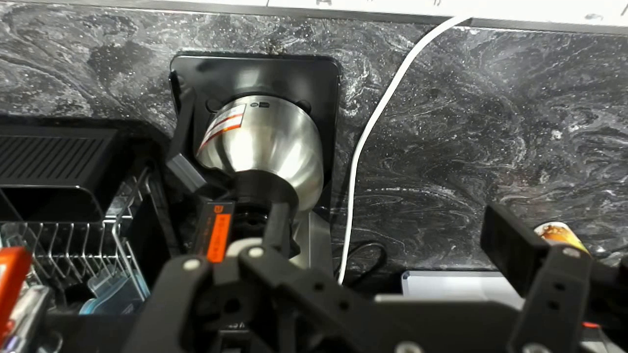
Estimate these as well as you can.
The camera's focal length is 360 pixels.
[request] Does the carafe seen at (x=267, y=142) measure less than 200 mm from side to side? (Y/N)
[reply] Y
[request] If you stretched a string from the carafe seen at (x=267, y=142) straight to the counter seen at (x=465, y=147), how long would it be?
[reply] About 336 mm
[request] From the camera, how far is the carafe seen at (x=267, y=142)?
[reply] About 426 mm
